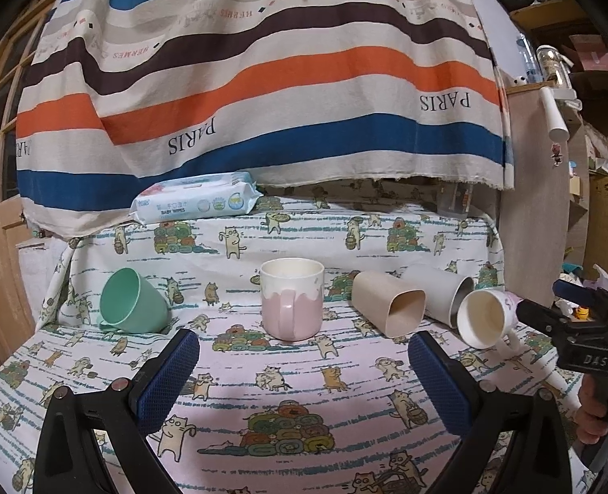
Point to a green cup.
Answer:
(135, 301)

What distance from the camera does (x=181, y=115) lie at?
37.9 cm

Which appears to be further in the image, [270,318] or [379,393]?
[270,318]

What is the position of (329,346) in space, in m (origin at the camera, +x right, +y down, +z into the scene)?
(0.032, 0.125, 0.296)

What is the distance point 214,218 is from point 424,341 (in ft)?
1.133

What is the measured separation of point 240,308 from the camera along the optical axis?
15.19 inches

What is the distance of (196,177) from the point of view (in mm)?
411

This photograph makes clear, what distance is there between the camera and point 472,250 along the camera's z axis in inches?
18.80

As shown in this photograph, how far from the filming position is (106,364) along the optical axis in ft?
0.696

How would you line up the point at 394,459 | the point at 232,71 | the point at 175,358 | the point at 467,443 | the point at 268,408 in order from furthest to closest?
the point at 232,71, the point at 268,408, the point at 394,459, the point at 175,358, the point at 467,443

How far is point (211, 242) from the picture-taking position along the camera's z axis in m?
0.366

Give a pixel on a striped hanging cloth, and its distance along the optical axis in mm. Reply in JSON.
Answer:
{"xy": [263, 90], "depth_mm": 374}

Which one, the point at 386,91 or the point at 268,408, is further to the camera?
the point at 386,91

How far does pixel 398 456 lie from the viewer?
13.2 centimetres

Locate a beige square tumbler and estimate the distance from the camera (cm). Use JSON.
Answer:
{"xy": [387, 305], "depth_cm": 29.8}

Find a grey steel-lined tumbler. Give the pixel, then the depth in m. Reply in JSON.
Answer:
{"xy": [441, 294], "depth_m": 0.308}

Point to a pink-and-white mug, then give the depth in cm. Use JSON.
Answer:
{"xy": [291, 301], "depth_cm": 27.2}

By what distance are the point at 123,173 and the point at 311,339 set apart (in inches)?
16.84

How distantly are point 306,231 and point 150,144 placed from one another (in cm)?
33.2

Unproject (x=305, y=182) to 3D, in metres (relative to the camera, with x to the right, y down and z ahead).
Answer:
(0.003, -0.118, 0.446)

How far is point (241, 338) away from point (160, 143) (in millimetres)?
373

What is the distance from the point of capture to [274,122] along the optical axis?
0.395 metres
